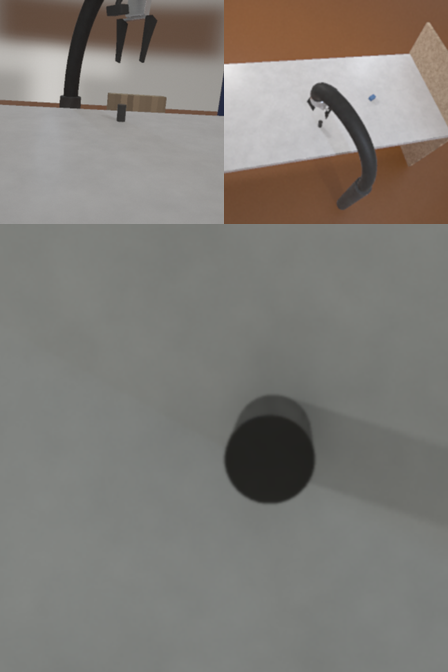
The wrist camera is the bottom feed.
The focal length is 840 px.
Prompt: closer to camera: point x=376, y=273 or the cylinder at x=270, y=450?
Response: the cylinder at x=270, y=450

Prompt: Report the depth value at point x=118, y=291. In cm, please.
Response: 27.7cm

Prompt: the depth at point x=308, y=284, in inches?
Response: 10.7in

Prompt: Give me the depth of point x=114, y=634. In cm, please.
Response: 29.9cm

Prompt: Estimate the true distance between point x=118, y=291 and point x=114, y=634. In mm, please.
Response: 120mm

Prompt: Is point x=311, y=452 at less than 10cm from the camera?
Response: no

